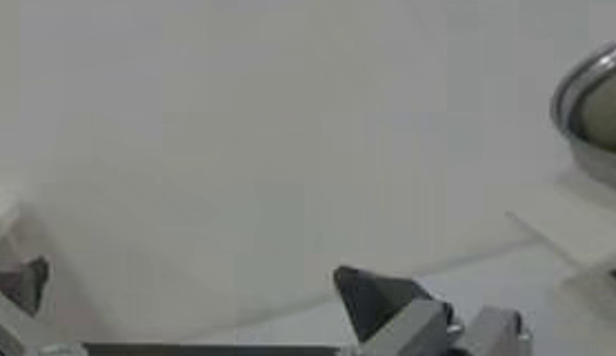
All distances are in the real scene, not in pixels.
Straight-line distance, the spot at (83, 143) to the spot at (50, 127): 3.8 cm.
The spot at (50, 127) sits 71.3 cm from the camera.
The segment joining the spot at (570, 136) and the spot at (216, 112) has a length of 38.1 cm.
